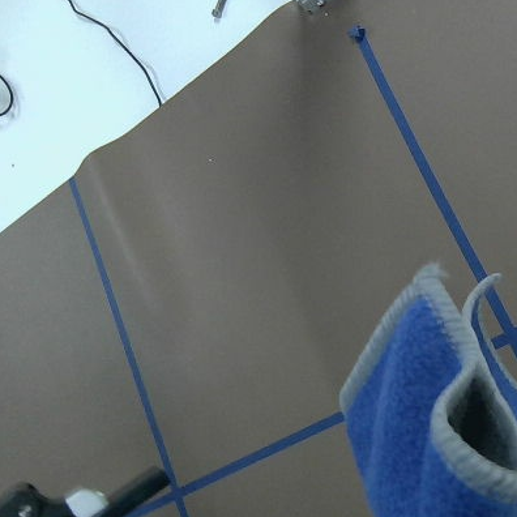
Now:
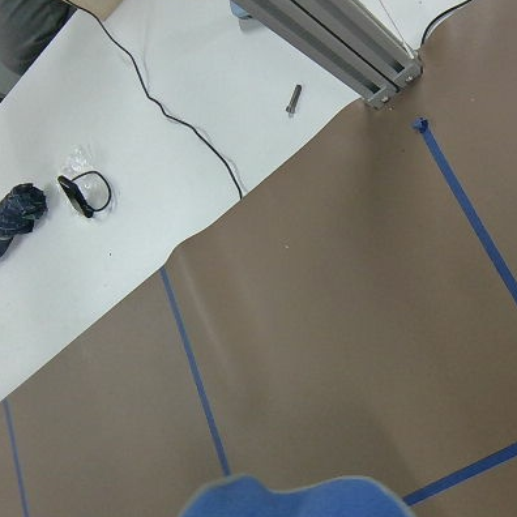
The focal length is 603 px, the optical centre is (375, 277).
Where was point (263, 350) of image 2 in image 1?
[183, 269]
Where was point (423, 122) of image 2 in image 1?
[360, 30]
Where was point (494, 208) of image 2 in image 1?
[430, 126]
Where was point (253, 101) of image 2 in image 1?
[176, 1]
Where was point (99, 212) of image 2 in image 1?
[0, 117]
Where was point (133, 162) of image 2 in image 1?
[38, 63]
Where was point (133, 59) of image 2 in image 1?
out of view
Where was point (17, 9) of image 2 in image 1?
out of view
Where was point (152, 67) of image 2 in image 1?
out of view
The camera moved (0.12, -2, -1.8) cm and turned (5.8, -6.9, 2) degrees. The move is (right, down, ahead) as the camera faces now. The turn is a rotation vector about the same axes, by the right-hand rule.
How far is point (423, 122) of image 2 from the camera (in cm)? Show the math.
Match in image 1: (360, 30)
Lens distortion: small
Corrected for the turn = (360, 30) rotated by (-5.8, 6.9, -2) degrees = (425, 97)
Shift in y = 97 - 122 = -25 px
Pixels from centre = 97 - 277 = -180 px
Depth = (focal length * move down - pixels from centre * move ahead) / shift = (603 * (-2) - (-180) * (-1.8)) / (-25) = (-1206 - 324) / (-25) = -1530 / (-25) = 61.2 cm
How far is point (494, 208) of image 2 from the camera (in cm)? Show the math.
Match in image 1: (430, 126)
Lens distortion: small
Corrected for the turn = (430, 126) rotated by (-5.8, 6.9, -2) degrees = (498, 184)
Shift in y = 184 - 208 = -24 px
Pixels from centre = 184 - 277 = -93 px
Depth = (focal length * move down - pixels from centre * move ahead) / shift = (603 * (-2) - (-93) * (-1.8)) / (-24) = (-1206 - 167.4) / (-24) = -1373.4 / (-24) = 57.2 cm
